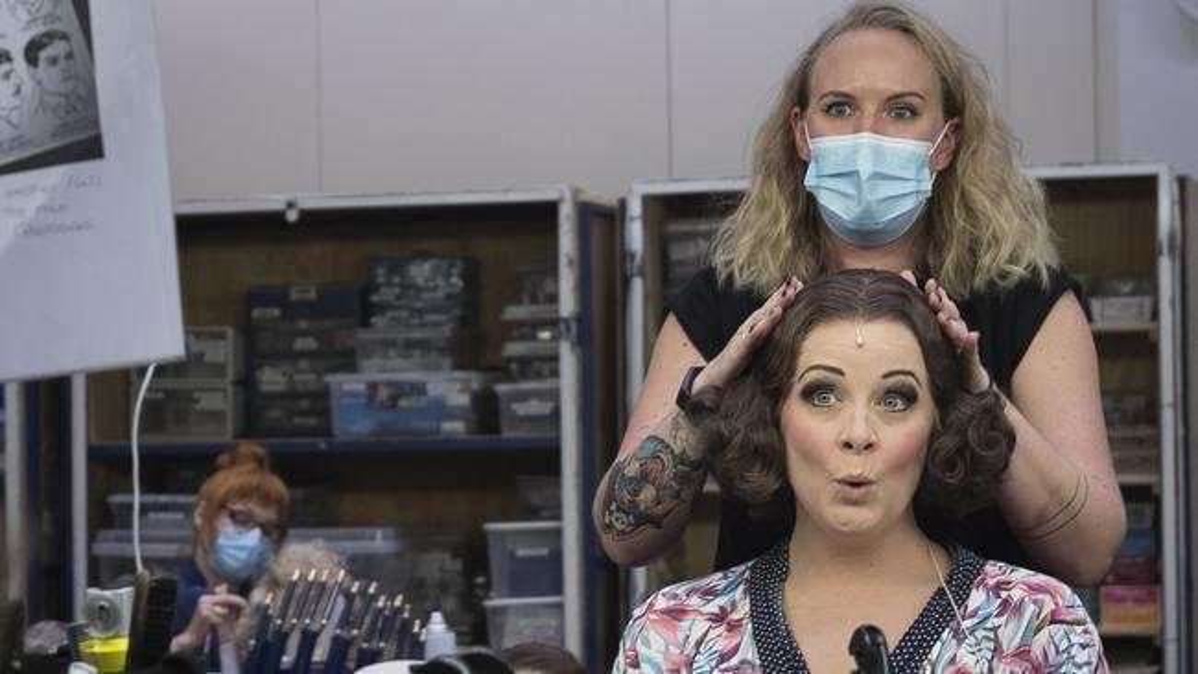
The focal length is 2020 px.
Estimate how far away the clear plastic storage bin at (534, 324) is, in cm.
517.6
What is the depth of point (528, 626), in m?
5.000
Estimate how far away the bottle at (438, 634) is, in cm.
268.6
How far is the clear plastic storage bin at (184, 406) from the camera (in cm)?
531.2
